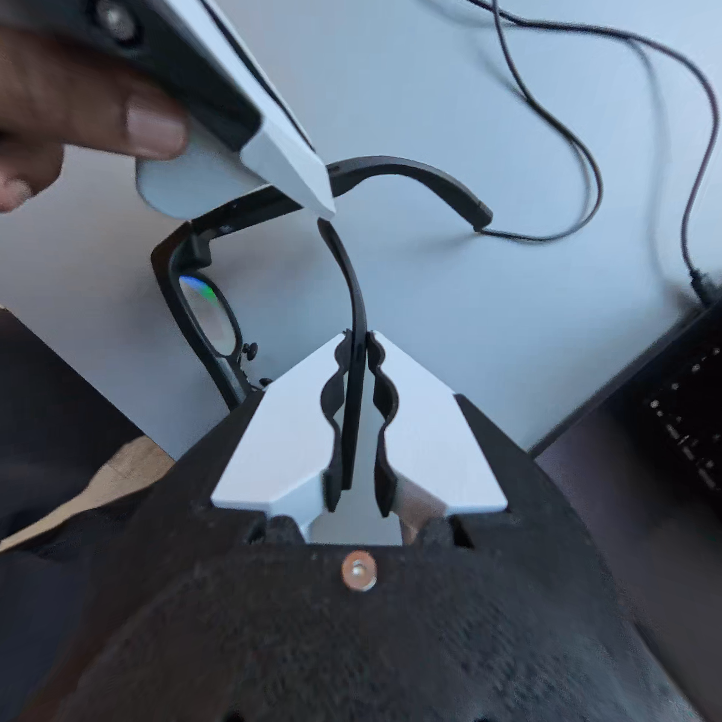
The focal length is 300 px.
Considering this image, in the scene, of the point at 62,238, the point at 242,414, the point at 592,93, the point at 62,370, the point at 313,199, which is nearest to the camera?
the point at 242,414

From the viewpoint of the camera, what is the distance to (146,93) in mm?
80

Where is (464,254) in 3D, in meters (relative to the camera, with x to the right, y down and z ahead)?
(0.069, -0.071, 0.201)

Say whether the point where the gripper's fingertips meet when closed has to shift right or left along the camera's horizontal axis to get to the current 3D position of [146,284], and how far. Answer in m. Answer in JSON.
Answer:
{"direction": "left", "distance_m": 0.133}

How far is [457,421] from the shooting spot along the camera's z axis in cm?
8.4

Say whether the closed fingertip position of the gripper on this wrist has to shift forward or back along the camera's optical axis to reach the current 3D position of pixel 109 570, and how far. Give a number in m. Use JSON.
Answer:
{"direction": "back", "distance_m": 0.100}

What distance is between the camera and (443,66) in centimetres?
19.8

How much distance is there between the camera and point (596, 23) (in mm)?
205

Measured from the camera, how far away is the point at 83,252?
0.604 feet

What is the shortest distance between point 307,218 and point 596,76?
0.723 feet

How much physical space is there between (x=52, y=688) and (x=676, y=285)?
0.330 m

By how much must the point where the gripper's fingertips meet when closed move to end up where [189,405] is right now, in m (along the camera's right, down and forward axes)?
(-0.109, 0.043, 0.039)

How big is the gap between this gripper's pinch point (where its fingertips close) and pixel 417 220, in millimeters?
97

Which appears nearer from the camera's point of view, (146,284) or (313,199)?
(313,199)

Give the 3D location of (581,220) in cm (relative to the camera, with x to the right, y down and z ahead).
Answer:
(15.1, -9.6, 20.7)

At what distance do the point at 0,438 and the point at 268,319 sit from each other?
200 millimetres

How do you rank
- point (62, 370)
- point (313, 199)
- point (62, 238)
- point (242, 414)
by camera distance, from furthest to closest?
point (62, 370) > point (62, 238) > point (313, 199) > point (242, 414)

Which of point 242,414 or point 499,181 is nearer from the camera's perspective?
point 242,414

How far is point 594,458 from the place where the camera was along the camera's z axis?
199 millimetres

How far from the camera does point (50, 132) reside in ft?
0.257

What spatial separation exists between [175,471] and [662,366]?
10.84 inches

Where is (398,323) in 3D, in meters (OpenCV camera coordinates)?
(0.024, -0.024, 0.198)

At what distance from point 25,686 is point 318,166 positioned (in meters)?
0.268

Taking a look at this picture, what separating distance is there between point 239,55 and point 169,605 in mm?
161

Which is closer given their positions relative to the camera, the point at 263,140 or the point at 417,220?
the point at 263,140

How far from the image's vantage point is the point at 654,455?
0.202 metres

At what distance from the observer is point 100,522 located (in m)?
0.266
